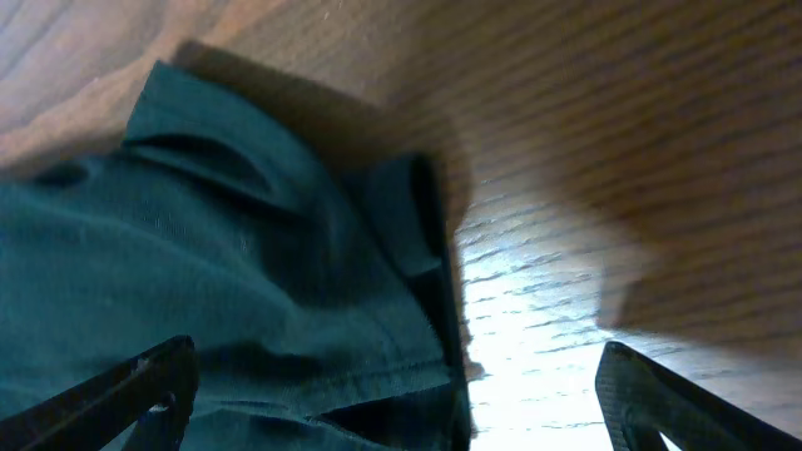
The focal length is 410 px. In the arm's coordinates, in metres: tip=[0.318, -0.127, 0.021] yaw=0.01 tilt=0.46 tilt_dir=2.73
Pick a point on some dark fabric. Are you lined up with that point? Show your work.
Dark fabric: pixel (196, 236)
Going straight down, the gripper lands at: (436, 320)
Error right in the image ≈ -0.087 m
Error up in the image ≈ 0.017 m
Image right, in the arm's axes = (cos(yaw), sin(yaw)) = (cos(0.01), sin(0.01)) = (1.000, 0.010)
Image up, in the arm's axes = (-sin(yaw), cos(yaw)) = (-0.010, 1.000)
Move = error right × image right + error up × image up = -0.087 × (1.000, 0.010) + 0.017 × (-0.010, 1.000) = (-0.087, 0.016) m
New position = tip + move = (0.318, -0.127) + (-0.087, 0.016) = (0.231, -0.111) m
Distance to move = √((-0.087)² + 0.016²) = 0.088 m
Lined up (within 0.02 m)? 0.088 ≥ 0.02, so no
